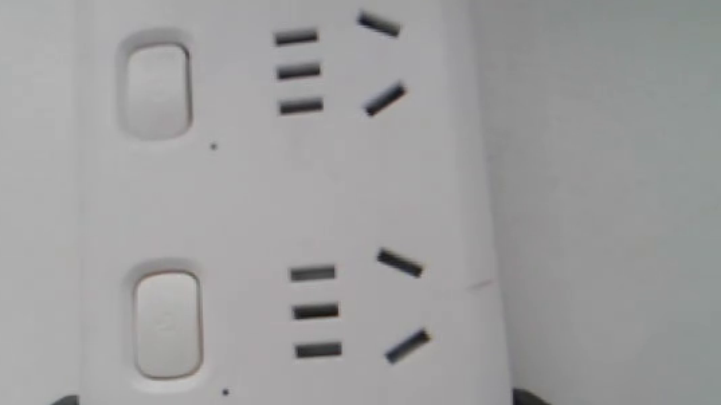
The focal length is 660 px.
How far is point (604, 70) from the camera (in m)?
0.139
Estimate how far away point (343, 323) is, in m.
0.102
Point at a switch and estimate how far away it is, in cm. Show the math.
Position in the image: (155, 97)
Edge pixels: (156, 46), (156, 140)
Size in the image = 140 - 46 = 94 px
Real size ~ 1.7 cm
Depth = focal length * real size / size in the image = 660 * 1.7 / 94 = 11.9 cm
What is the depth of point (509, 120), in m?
0.140
